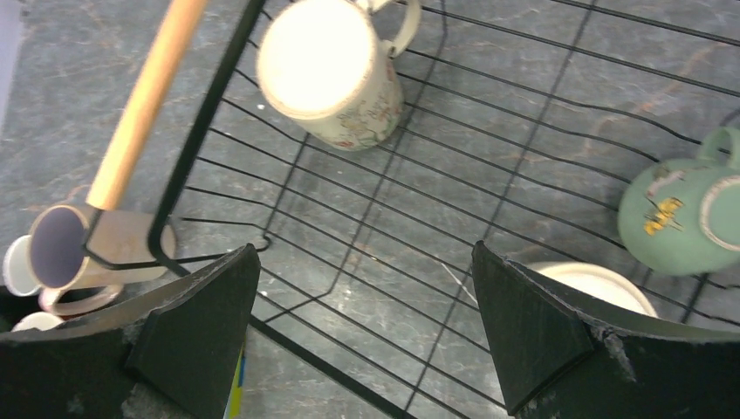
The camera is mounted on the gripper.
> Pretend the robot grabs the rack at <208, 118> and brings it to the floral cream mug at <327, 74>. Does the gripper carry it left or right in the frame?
Right
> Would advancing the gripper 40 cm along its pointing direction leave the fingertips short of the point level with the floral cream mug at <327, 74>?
No
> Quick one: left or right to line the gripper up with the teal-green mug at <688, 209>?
Right
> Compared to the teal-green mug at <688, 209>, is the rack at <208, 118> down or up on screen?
Up
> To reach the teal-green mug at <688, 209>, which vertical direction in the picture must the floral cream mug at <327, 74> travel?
Down
